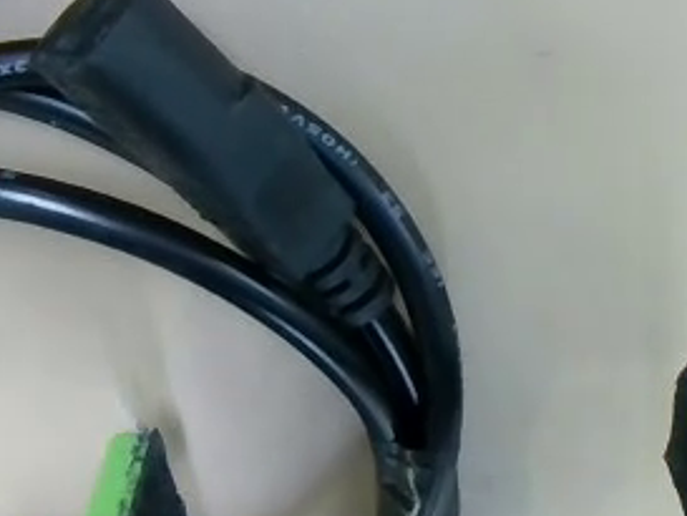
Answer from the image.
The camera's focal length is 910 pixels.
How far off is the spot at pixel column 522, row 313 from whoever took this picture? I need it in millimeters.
152 mm, roughly.

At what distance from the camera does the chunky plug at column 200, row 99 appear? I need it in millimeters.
Close to 106 mm.

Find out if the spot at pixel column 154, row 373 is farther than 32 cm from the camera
No

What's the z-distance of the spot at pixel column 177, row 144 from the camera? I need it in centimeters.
About 10.7 cm.

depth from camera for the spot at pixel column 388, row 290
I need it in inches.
It's roughly 5.3 in from the lens.

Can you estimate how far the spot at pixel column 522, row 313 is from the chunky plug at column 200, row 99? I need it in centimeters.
I get 7.2 cm.

